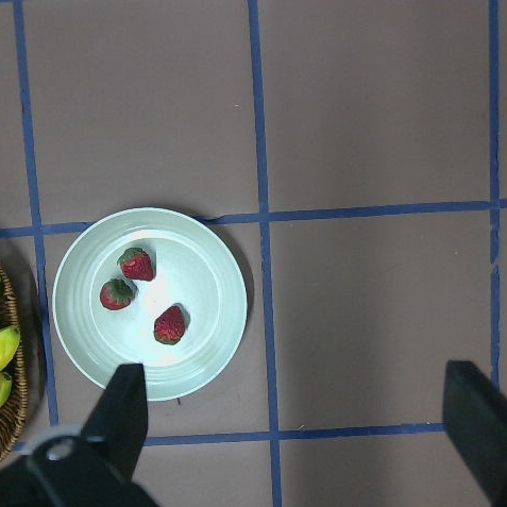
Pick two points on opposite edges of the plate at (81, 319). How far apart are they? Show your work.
True size ~ 19.7 cm
Edge pixels: (57, 275), (245, 330)
Size in the image = sqrt((245 - 57)**2 + (330 - 275)**2) = 196 px
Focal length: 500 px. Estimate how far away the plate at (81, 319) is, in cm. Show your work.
Distance from the camera = focal length * true size / size in the image = 500 * 19.7 / 196 = 50.3 cm
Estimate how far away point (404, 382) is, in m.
0.53
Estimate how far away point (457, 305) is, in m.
0.52
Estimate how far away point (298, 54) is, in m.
0.50
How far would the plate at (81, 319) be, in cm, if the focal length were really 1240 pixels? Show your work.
Distance from the camera = focal length * true size / size in the image = 1240 * 19.7 / 196 = 124.6 cm
